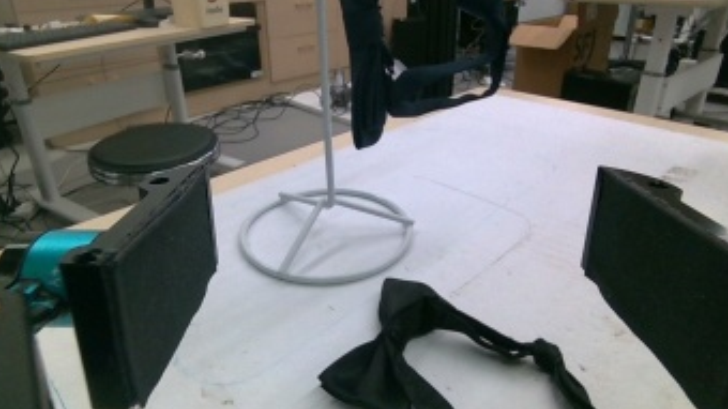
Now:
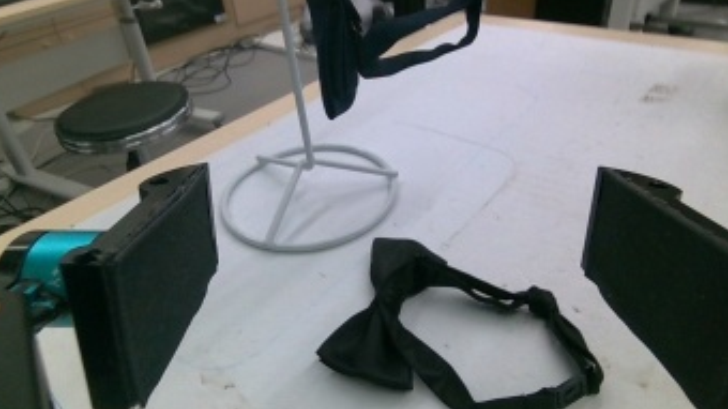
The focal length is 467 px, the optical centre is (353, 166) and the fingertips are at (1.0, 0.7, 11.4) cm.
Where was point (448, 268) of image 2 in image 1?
[456, 311]
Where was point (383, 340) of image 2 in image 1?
[385, 373]
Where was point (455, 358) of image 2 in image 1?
[456, 400]
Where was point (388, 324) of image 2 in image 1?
[392, 358]
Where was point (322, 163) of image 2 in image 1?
[342, 204]
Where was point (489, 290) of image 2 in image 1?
[495, 337]
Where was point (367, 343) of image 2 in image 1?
[369, 374]
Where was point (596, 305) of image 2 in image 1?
[602, 366]
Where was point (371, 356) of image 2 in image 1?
[372, 386]
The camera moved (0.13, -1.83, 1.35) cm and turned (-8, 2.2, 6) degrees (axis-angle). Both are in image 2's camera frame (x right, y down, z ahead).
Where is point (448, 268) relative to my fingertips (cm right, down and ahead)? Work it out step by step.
In image 1: (456, 311)
Lens distortion: small
Corrected for the turn = (456, 311) rotated by (8, -2.2, -6) degrees = (445, 231)
Disparity in y = 231 - 268 = -37 px
Pixels from centre = 231 - 166 = 65 px
Depth = (focal length * move down - pixels from centre * move ahead) / disparity = (467 * (-1.83) - 65 * 1.35) / (-37) = (-854.61 - 87.75) / (-37) = -942.36 / (-37) = 25.5 cm
Right of the camera = (x - centre x) * depth / focal length = (448 - 353) * 25.5 / 467 = 5.2 cm
Down from the camera = (y - centre y) * depth / focal length = (268 - 166) * 25.5 / 467 = 5.6 cm
From the fingertips = (right, down, depth) - fingertips = (5.2, 5.6, 25.5) - (1.0, 0.7, 11.4) = (4.2, 4.9, 14.1) cm
Between the fingers? no
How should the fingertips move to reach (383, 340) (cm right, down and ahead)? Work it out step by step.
In image 1: (385, 373)
Lens distortion: small
Corrected for the turn = (385, 373) rotated by (8, -2.2, -6) degrees = (383, 296)
Disparity in y = 296 - 340 = -44 px
Pixels from centre = 296 - 166 = 130 px
Depth = (focal length * move down - pixels from centre * move ahead) / disparity = (467 * (-1.83) - 130 * 1.35) / (-44) = (-854.61 - 175.5) / (-44) = -1030.11 / (-44) = 23.4 cm
Right of the camera = (x - centre x) * depth / focal length = (383 - 353) * 23.4 / 467 = 1.5 cm
Down from the camera = (y - centre y) * depth / focal length = (340 - 166) * 23.4 / 467 = 8.7 cm
From the fingertips = (right, down, depth) - fingertips = (1.5, 8.7, 23.4) - (1.0, 0.7, 11.4) = (0.5, 8.0, 12.0) cm
Between the fingers? no
